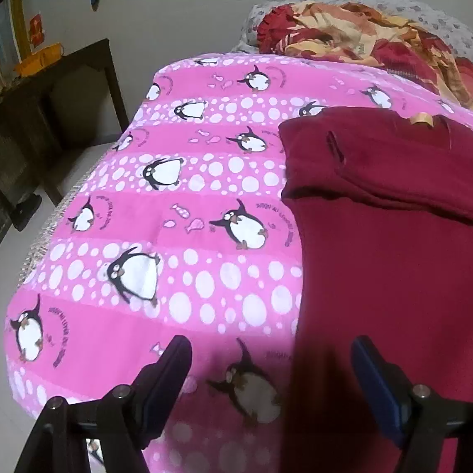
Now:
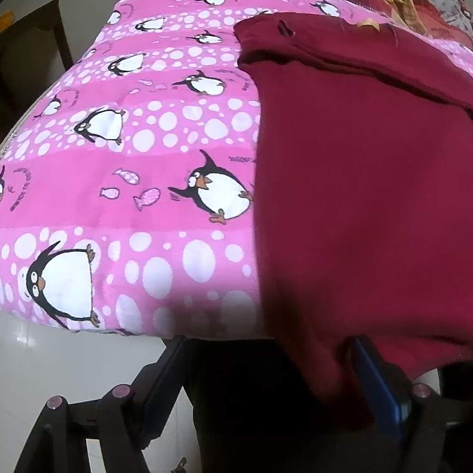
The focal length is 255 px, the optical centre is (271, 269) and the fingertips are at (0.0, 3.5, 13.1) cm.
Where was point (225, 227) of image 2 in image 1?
[257, 431]
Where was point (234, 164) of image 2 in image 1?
[271, 361]
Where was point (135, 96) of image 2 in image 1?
[170, 233]
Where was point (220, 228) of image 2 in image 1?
[252, 431]
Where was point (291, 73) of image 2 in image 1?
[339, 215]
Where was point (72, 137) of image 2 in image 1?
[105, 288]
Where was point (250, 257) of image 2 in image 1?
[277, 463]
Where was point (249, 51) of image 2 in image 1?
[295, 187]
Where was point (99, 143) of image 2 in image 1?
[134, 304]
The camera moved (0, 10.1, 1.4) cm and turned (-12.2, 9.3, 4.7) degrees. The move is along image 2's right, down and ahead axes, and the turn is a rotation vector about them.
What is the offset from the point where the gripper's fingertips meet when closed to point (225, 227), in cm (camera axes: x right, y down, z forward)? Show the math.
Match in image 1: (257, 431)
Lens distortion: too large to triangulate
Depth ≈ 14.5 cm
Right of the camera = (x - centre x) * depth / focal length = (225 - 271) * 14.5 / 255 = -2.6 cm
Down from the camera = (y - centre y) * depth / focal length = (227 - 269) * 14.5 / 255 = -2.4 cm
From the fingertips = (right, down, depth) - fingertips = (-2.6, -2.4, 14.5) - (0.0, 3.5, 13.1) = (-2.6, -5.9, 1.4) cm
Between the fingers? no
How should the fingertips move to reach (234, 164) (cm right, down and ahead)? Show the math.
Match in image 1: (271, 361)
Lens distortion: too large to triangulate
Depth ≈ 16.5 cm
Right of the camera ≈ -2.6 cm
Down from the camera ≈ -7.3 cm
From the fingertips = (right, down, depth) - fingertips = (-2.6, -7.3, 16.5) - (0.0, 3.5, 13.1) = (-2.6, -10.8, 3.4) cm
Between the fingers? no
